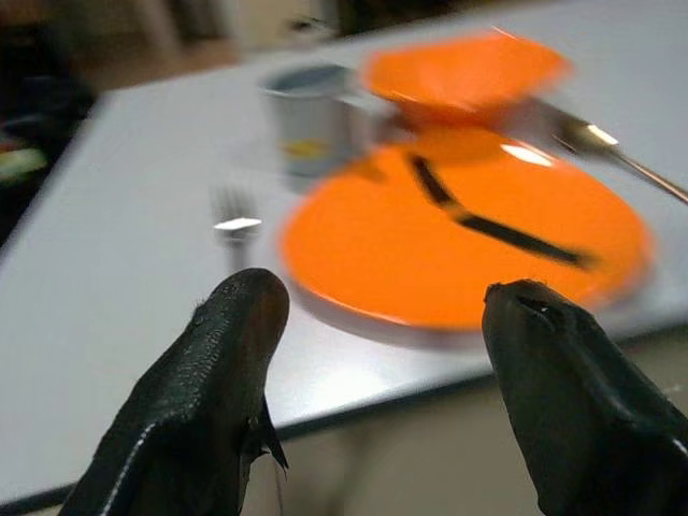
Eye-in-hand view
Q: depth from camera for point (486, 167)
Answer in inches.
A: Roughly 14.5 in.
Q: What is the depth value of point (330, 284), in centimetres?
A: Roughly 27.7 cm.
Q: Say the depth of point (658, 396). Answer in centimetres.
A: Roughly 6.1 cm.
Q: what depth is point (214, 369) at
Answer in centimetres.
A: Roughly 6.3 cm.
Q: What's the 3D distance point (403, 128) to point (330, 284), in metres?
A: Roughly 0.232 m.
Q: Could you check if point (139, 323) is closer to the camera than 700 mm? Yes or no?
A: Yes.
